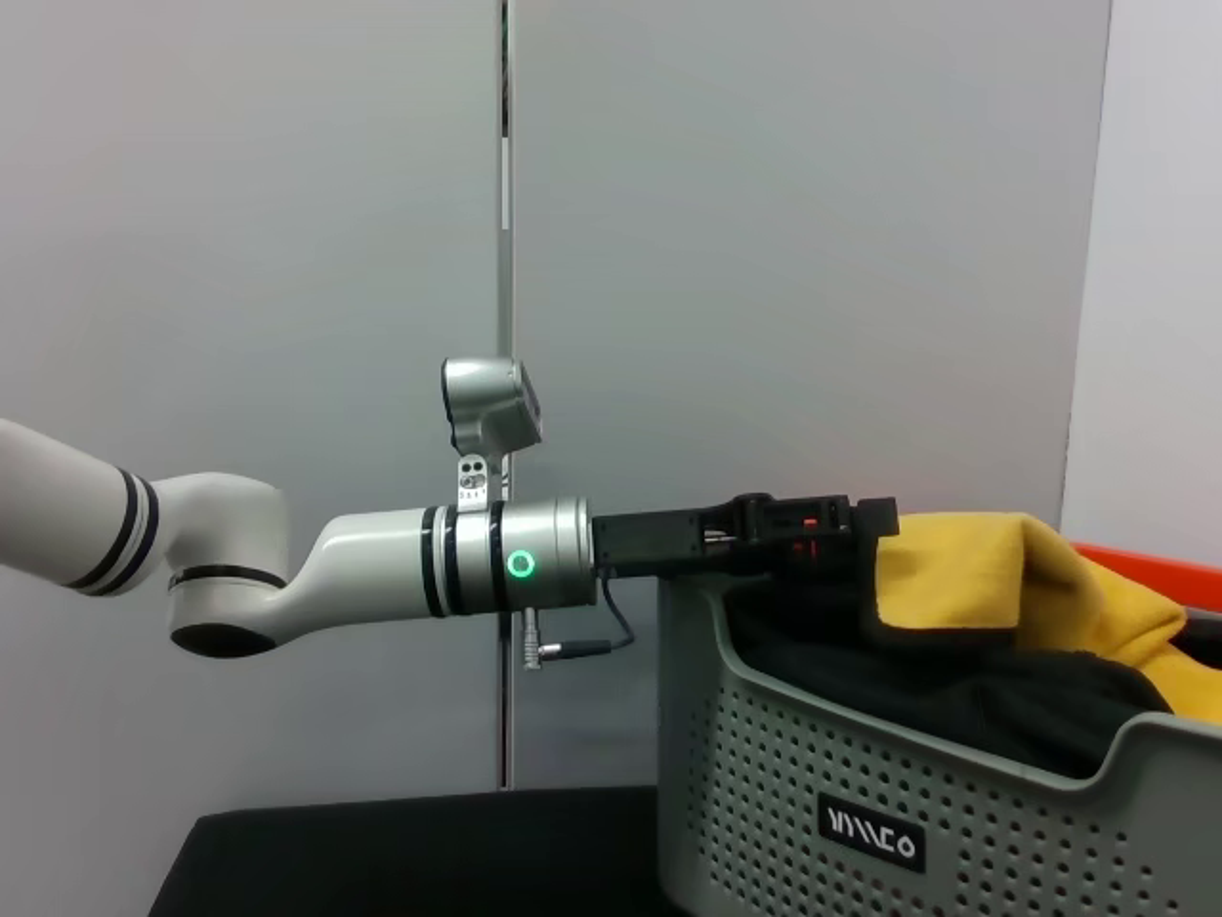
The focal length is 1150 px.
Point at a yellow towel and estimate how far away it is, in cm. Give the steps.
Pixel: (969, 574)
Edges: (879, 559), (1175, 632)
Span in pixels = sqrt((1175 - 879)^2 + (632 - 559)^2) = 305 px
True span ≈ 15.0 cm
Depth = focal length * true span / span in pixels = 1150 * 15.0 / 305 = 56.6 cm
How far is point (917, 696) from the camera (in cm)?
50.0
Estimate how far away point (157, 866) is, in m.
0.74
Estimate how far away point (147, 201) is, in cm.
66.3
